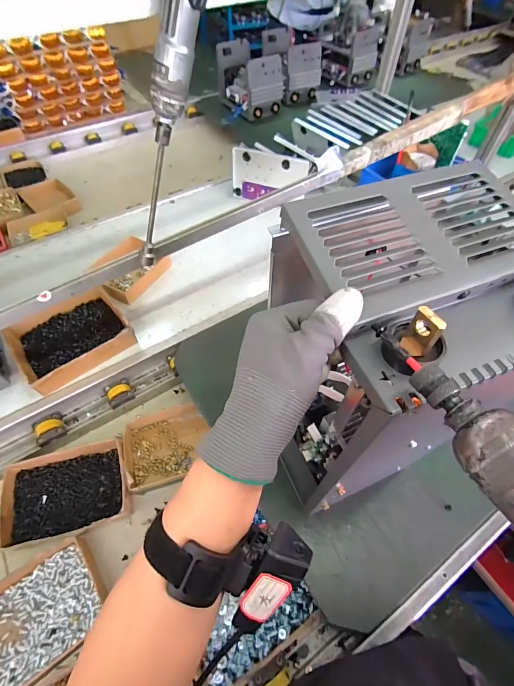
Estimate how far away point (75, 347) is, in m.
0.723
